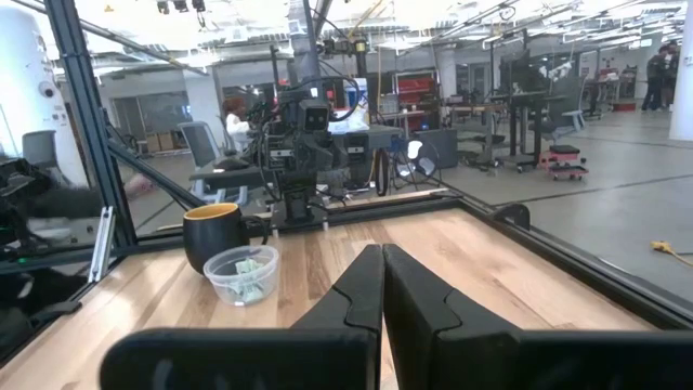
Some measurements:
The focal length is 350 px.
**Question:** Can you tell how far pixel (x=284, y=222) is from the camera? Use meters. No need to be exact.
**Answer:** Looking through the camera, pixel (x=284, y=222) is about 0.77 m away.

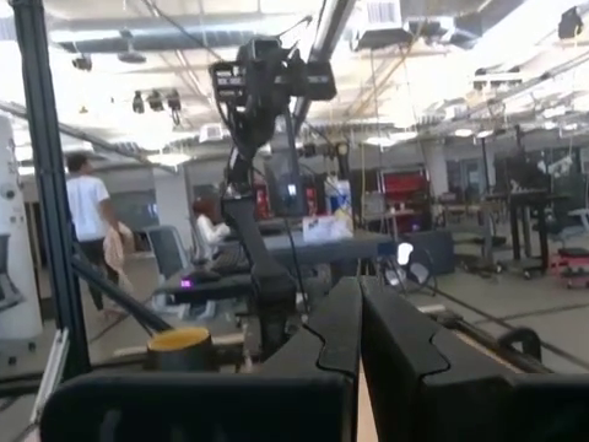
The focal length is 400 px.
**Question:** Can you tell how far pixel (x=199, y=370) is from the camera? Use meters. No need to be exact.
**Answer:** Looking through the camera, pixel (x=199, y=370) is about 0.57 m away.

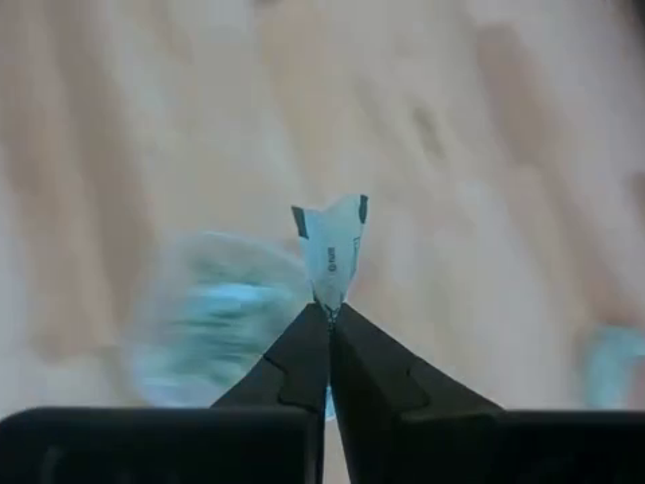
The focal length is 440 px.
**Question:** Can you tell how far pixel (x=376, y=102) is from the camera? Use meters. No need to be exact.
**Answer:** Looking through the camera, pixel (x=376, y=102) is about 0.27 m away.

